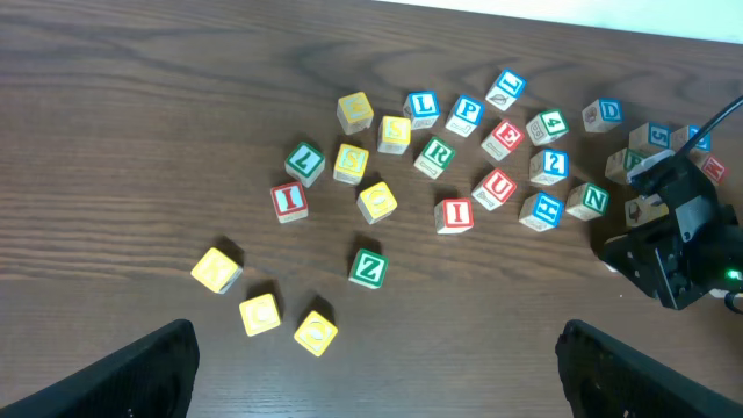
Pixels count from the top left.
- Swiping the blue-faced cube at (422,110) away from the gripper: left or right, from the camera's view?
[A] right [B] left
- [A]
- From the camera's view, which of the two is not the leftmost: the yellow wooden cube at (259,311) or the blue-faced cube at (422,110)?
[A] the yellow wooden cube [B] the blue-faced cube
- [B]
